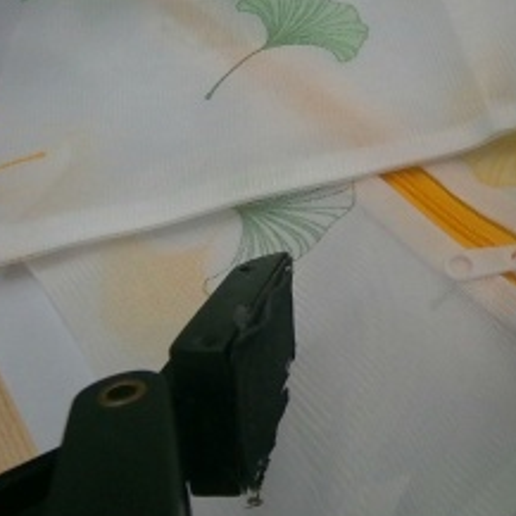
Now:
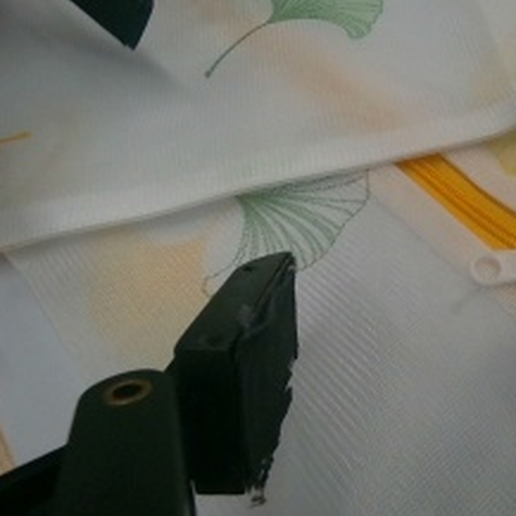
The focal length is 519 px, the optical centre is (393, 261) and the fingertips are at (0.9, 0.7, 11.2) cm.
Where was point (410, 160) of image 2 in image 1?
[392, 172]
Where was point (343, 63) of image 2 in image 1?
[332, 84]
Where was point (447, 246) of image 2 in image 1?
[425, 247]
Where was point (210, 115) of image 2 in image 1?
[210, 134]
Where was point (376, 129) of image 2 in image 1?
[362, 145]
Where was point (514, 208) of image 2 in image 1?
[485, 212]
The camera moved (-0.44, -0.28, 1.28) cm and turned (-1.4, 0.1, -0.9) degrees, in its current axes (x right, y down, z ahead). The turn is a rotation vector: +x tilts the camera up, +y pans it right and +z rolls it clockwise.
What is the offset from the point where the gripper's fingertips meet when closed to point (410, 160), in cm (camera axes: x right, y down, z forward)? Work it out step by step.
Same point in image 1: (392, 172)
Lens distortion: small
With the camera's turn undone = (392, 172) rotated by (1.4, -0.1, 0.9) degrees = (393, 159)
Shift in x = 393 − 410 = -17 px
Pixels from centre = 393 − 393 = 0 px
Depth = (focal length × move right − pixels from centre × move ahead) ÷ shift = (519 × (-0.44) − 0 × 1.28) ÷ (-17) = (-228.36 − 0) ÷ (-17) = -228.36 ÷ (-17) = 13.4 cm
Right of the camera = (x − centre x) × depth ÷ focal length = (410 − 393) × 13.4 ÷ 519 = 0.4 cm
Down from the camera = (y − centre y) × depth ÷ focal length = (160 − 261) × 13.4 ÷ 519 = -2.6 cm
Offset = (right, down, depth) − fingertips = (0.4, -2.6, 13.4) − (0.9, 0.7, 11.2) = (-0.5, -3.3, 2.2) cm
Between the fingers? no
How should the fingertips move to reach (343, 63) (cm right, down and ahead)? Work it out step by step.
Same point in image 1: (332, 84)
Lens distortion: small
With the camera's turn undone = (332, 84) rotated by (1.4, -0.1, 0.9) degrees = (333, 69)
Shift in x = 333 − 343 = -10 px
Pixels from centre = 333 − 393 = -60 px
Depth = (focal length × move right − pixels from centre × move ahead) ÷ shift = (519 × (-0.44) − (-60) × 1.28) ÷ (-10) = (-228.36 − (-76.8)) ÷ (-10) = -151.56 ÷ (-10) = 15.2 cm
Right of the camera = (x − centre x) × depth ÷ focal length = (343 − 393) × 15.2 ÷ 519 = -1.5 cm
Down from the camera = (y − centre y) × depth ÷ focal length = (63 − 261) × 15.2 ÷ 519 = -5.8 cm
Offset = (right, down, depth) − fingertips = (-1.5, -5.8, 15.2) − (0.9, 0.7, 11.2) = (-2.4, -6.5, 4.0) cm
Between the fingers? no
